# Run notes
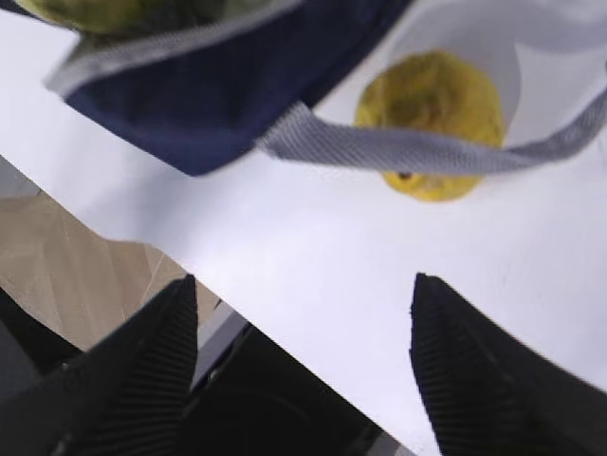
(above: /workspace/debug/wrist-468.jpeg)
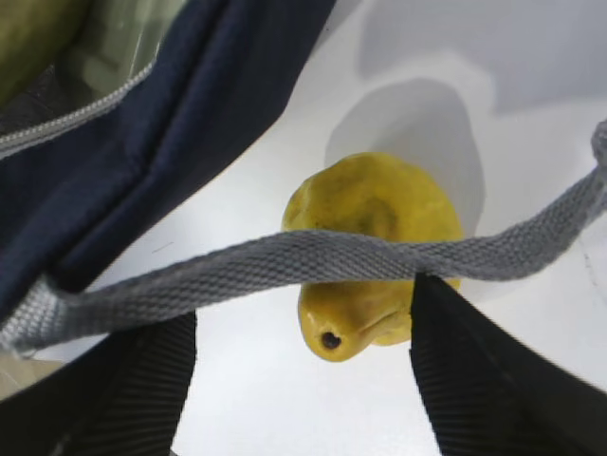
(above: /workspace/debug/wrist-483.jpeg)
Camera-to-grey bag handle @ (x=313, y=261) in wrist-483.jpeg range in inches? Around 4.2 in
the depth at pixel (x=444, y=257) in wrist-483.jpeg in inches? Around 4.6 in
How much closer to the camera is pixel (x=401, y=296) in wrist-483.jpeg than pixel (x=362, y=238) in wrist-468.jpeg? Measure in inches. 6.8 in
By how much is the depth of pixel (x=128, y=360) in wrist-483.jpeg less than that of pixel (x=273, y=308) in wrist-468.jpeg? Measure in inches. 10.5 in
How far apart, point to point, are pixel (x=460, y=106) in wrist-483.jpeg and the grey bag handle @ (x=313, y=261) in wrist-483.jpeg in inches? Around 5.0 in
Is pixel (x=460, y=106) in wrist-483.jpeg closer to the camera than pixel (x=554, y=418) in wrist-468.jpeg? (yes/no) No
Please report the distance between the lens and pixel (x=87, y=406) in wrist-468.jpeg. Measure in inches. Around 2.6 in
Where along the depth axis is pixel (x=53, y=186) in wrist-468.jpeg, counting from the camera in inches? Around 17.6 in
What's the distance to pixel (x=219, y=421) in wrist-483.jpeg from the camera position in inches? Around 10.5 in
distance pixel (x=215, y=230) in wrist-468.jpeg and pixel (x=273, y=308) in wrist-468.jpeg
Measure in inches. Around 3.0 in
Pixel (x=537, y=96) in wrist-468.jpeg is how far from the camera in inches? Around 10.9 in
